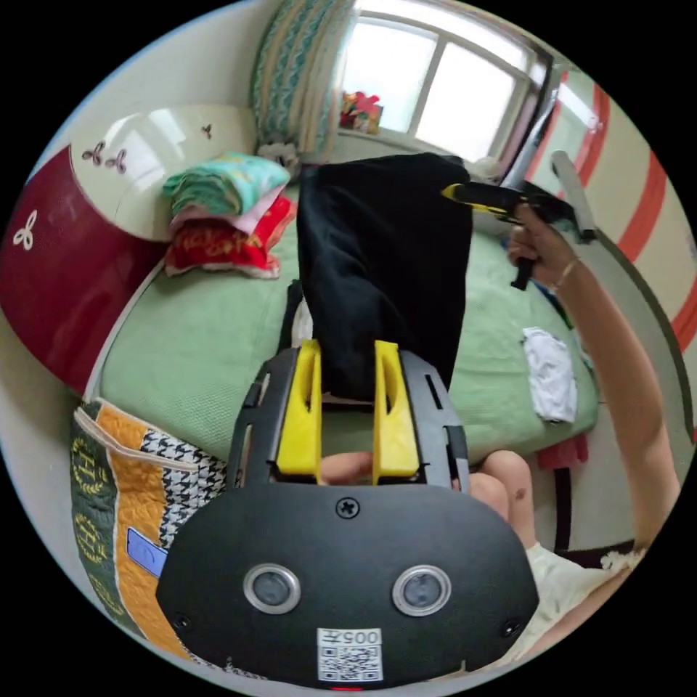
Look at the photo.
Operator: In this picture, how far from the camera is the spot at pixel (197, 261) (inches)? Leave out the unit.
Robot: 21.2
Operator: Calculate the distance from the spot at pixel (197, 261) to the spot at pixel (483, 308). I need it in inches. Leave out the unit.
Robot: 42.9
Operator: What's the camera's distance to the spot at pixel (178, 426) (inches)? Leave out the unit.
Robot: 12.6
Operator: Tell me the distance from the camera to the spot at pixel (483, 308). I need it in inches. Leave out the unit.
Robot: 28.7
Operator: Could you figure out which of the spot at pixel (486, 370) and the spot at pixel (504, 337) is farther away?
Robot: spot at pixel (504, 337)
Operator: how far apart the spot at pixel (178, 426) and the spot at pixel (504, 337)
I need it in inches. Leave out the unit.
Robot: 40.4
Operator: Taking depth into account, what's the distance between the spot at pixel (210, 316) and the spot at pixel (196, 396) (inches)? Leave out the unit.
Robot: 9.2
